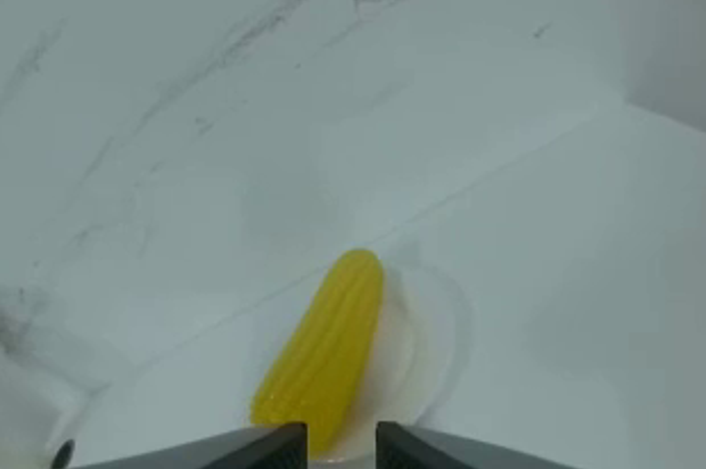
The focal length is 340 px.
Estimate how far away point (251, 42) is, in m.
0.231
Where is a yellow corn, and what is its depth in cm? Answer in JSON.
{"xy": [315, 379], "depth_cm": 19.3}
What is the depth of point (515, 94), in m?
0.263
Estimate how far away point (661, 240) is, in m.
0.163
